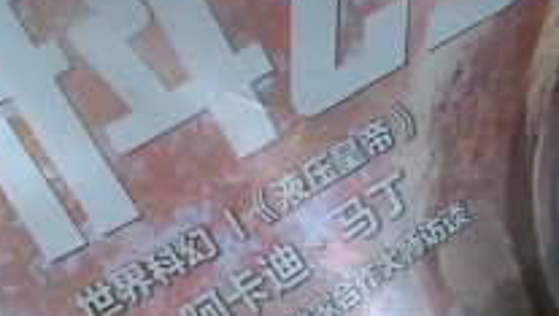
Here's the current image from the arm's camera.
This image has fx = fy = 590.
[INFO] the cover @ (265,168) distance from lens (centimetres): 7.8
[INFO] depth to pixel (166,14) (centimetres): 7.8
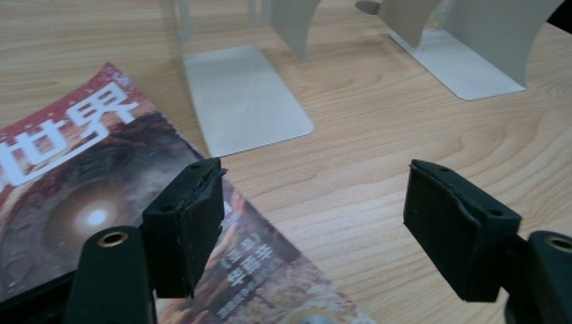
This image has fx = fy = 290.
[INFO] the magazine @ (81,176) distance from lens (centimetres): 17.2
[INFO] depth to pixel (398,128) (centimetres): 24.0
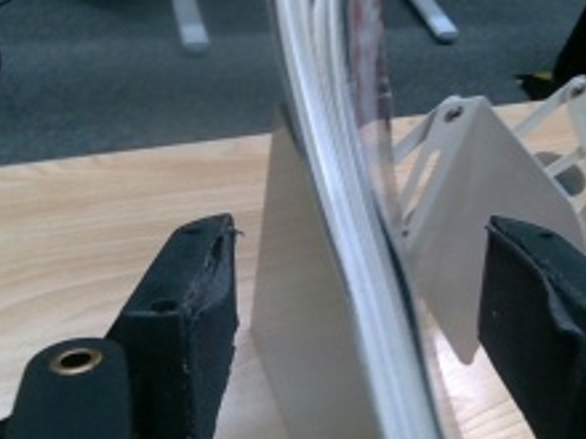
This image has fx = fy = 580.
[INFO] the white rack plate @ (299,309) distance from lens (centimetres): 23.8
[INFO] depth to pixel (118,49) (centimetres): 150.2
